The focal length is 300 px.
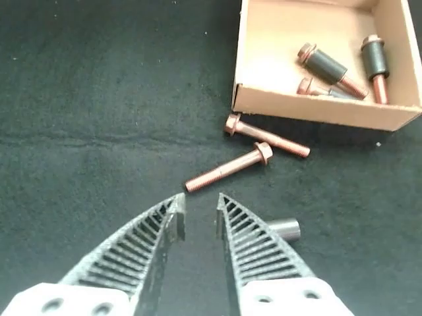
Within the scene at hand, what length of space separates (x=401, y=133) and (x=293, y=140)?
9.4 centimetres

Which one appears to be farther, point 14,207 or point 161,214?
point 14,207

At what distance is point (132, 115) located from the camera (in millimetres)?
249

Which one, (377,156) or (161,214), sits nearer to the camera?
(161,214)

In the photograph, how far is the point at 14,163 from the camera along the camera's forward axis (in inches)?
9.04

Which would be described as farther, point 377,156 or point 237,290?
point 377,156

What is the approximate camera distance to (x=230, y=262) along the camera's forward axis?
0.09 m

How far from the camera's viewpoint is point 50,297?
0.235ft

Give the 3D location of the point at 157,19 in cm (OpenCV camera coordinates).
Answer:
(-4.6, -13.0, 28.9)

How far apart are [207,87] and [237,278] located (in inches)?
8.07

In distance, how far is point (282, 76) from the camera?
25.9 centimetres

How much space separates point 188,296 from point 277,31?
23.5cm

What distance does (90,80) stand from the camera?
0.26m

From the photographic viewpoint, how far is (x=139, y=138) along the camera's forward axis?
242mm

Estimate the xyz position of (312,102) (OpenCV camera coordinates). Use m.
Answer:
(0.081, -0.039, 0.228)

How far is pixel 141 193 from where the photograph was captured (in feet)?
0.74

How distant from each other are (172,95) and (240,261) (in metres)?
0.19

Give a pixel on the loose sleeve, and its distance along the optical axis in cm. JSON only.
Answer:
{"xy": [282, 229], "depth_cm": 21.0}
